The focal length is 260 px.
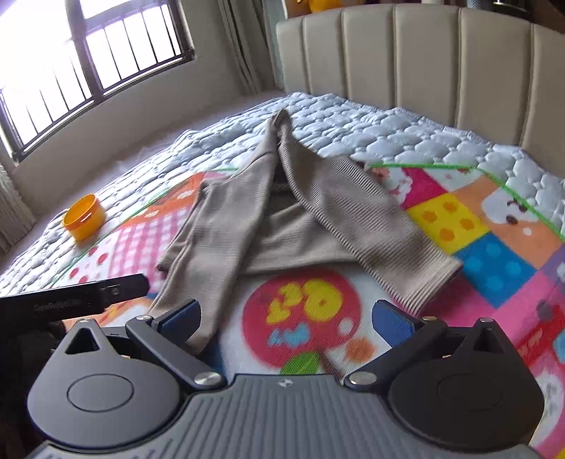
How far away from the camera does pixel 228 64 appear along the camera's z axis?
1441 mm

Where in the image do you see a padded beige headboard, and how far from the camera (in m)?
(423, 60), 0.481 m

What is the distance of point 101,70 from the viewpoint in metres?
1.048

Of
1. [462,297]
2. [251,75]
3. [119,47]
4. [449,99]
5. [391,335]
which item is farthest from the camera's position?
[251,75]

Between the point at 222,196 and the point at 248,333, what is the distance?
0.237m

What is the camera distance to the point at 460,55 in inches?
15.53

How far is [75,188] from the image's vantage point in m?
1.164

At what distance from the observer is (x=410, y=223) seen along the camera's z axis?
0.311 metres

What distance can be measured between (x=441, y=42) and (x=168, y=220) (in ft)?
2.404

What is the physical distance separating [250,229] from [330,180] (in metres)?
0.140

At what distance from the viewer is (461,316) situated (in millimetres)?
223

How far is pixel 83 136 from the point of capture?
1.146 meters

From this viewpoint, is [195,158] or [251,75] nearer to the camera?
[195,158]

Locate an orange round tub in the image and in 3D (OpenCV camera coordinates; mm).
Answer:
(85,216), at (-461, -53, 479)

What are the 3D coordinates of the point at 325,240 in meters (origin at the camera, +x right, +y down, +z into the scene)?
(0.051, 0.001, 0.330)

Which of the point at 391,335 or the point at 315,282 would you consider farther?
the point at 315,282

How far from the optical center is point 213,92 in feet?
4.923

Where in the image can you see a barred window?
[88,63]

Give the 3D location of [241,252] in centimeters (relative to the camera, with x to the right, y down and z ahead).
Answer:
(-5.6, 1.7, 32.9)

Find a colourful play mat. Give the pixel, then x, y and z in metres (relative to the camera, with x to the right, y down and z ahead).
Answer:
[476, 226], at (0.269, -0.019, 0.301)

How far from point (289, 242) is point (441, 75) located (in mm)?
571
